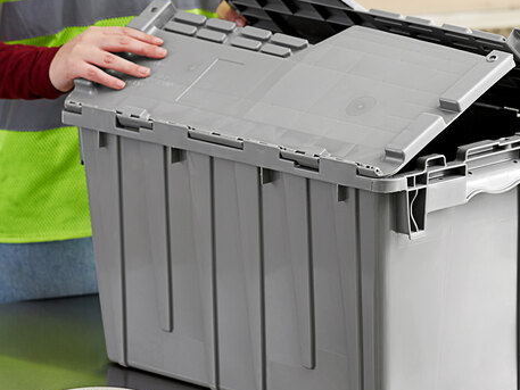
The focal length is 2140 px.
the gray plastic container body at (x=337, y=225) / the hinged lid panel at (x=302, y=89) distance	0.19 m.
real distance the point at (x=483, y=167) to the point at (x=272, y=258)	0.27 m.
range to the point at (x=174, y=17)	2.72 m.
sensor-to-gray plastic container body at (x=337, y=225) distance	2.38 m.
spatial distance the point at (x=352, y=71) to the point at (x=174, y=17)	0.34 m.
viewer distance to the hinged lid panel at (x=302, y=89)	2.48 m.
